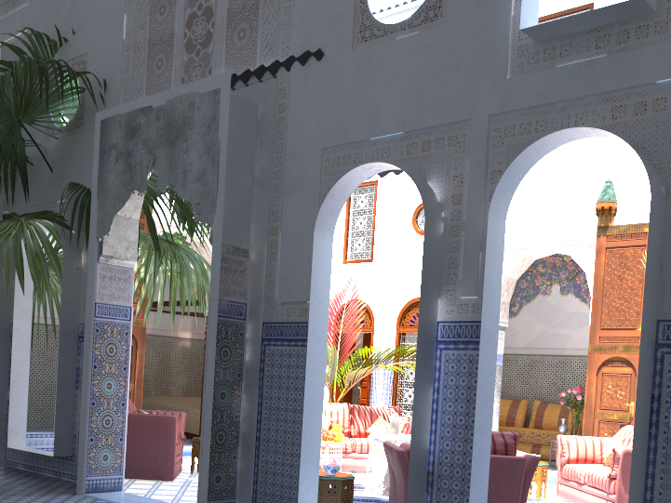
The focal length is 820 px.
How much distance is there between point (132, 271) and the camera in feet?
17.3

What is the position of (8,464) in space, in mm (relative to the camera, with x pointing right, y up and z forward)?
(-2531, -1621, 6014)

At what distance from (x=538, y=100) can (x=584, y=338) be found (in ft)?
24.5

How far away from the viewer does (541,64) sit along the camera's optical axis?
362cm

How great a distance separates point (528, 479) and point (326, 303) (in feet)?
4.99

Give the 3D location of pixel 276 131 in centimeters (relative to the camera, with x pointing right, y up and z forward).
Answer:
(-32, 63, 459)

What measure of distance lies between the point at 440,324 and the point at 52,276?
443cm

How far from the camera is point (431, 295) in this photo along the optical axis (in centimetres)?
370

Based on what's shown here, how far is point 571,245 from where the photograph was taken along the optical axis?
8353 millimetres

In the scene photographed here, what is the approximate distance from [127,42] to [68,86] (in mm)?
989

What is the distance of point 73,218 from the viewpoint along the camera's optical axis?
18.4 ft

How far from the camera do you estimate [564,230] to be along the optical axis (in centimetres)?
844

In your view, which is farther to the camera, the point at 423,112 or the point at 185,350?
the point at 185,350

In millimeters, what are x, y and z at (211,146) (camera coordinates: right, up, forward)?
(-661, 548, 4485)

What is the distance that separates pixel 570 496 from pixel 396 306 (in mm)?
3525

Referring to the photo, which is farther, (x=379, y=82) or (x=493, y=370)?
(x=379, y=82)

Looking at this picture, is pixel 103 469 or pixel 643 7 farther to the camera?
pixel 103 469

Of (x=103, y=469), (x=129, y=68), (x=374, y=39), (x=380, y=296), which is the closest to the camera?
(x=374, y=39)

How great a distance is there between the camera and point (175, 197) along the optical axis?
227 inches

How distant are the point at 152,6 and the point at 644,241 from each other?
4865mm

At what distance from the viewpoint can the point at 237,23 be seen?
4929mm

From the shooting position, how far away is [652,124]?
10.7ft

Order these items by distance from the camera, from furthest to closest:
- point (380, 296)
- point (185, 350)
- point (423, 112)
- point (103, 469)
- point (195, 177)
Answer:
point (185, 350)
point (380, 296)
point (103, 469)
point (195, 177)
point (423, 112)
